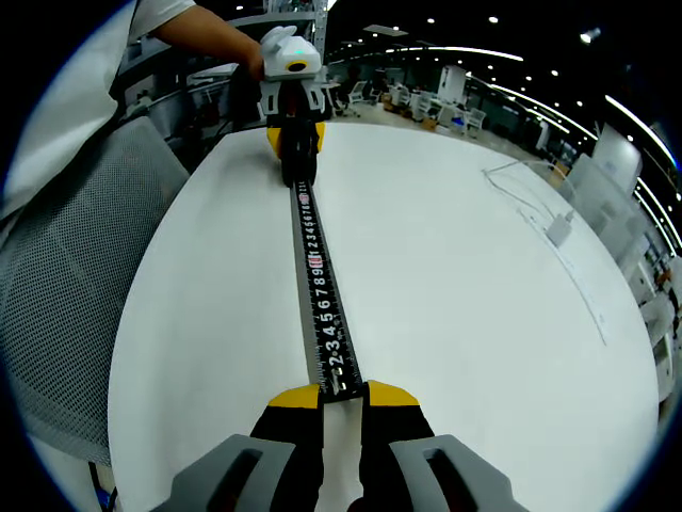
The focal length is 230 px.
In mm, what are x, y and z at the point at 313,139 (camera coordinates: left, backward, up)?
(39, -260, 173)

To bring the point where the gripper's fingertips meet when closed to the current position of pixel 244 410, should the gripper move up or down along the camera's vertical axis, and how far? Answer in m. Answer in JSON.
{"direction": "down", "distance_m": 0.023}

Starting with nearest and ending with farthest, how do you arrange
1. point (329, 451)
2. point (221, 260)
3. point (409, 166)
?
1. point (329, 451)
2. point (221, 260)
3. point (409, 166)

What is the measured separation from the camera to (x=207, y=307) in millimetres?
150

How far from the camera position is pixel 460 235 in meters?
0.227

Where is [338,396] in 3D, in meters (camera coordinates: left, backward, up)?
(0.003, -0.113, -0.071)

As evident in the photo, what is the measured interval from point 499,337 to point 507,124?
5.933m

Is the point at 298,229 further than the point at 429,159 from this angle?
No

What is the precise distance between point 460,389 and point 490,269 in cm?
13.2

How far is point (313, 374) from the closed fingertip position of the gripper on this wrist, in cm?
2.2

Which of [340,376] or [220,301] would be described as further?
[220,301]

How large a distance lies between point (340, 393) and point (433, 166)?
1.271 ft

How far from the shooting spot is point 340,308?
15.8 cm

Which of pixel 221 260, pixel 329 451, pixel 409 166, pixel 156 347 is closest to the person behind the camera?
pixel 329 451

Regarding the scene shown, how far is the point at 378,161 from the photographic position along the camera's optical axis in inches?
13.75

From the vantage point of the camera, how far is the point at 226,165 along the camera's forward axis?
333 millimetres

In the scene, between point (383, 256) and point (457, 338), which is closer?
point (457, 338)

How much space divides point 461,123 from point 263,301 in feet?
15.671

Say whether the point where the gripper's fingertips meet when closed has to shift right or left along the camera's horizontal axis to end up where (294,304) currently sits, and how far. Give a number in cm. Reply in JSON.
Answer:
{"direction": "left", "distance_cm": 4.0}

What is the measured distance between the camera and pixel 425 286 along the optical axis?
7.05 inches

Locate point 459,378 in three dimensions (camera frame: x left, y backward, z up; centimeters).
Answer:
(-8.2, -13.0, -7.6)

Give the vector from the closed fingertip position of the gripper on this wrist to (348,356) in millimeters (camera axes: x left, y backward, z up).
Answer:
(1, -7, 8)

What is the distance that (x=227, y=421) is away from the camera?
101 mm

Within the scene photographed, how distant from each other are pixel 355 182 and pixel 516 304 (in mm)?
246

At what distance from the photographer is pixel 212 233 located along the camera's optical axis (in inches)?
8.27

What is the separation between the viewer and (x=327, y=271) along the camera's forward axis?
0.180 meters

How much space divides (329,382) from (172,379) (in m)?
0.113
